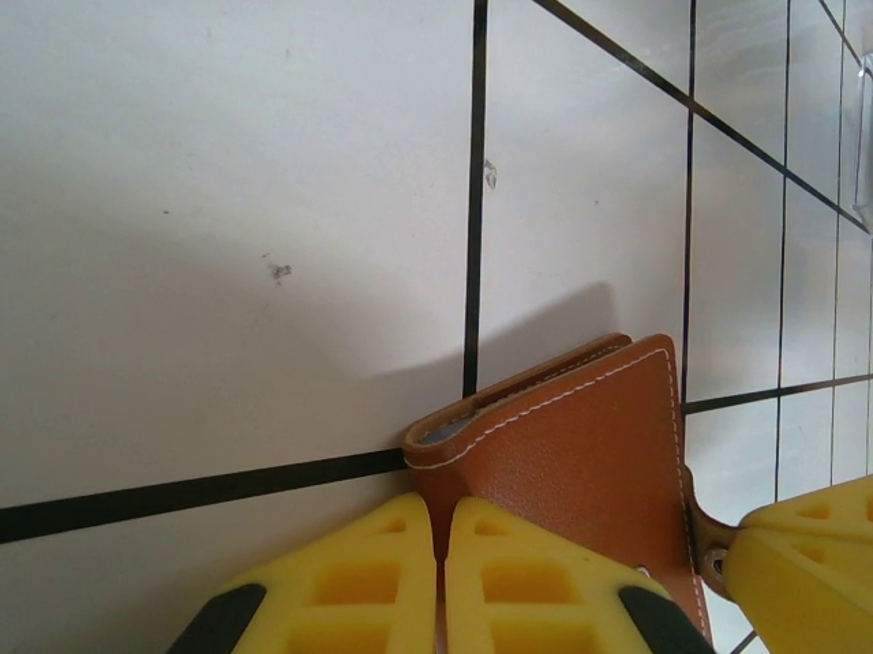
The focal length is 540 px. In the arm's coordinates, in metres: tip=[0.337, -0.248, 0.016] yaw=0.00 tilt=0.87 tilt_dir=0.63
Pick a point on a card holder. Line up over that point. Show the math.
Card holder: at (587, 450)
Spot straight below the gripper: (413, 516)
Gap right in the image: about 0.032 m
Gap up in the image: about 0.010 m
Image right, in the arm's axes = (cos(yaw), sin(yaw)) = (cos(0.00), sin(0.00)) = (1.000, 0.000)
Image up, in the arm's axes = (-sin(yaw), cos(yaw)) = (0.000, 1.000)
Move = gap right * image right + gap up * image up = 0.032 * (1.000, 0.000) + 0.010 * (0.000, 1.000) = (0.032, 0.010) m
Goal = tip + move = (0.337, -0.248) + (0.032, 0.010) = (0.369, -0.238) m
Distance to move = sqrt(0.032^2 + 0.010^2) = 0.034 m
Already lined up (within 0.02 m)? 0.034 >= 0.02, so no
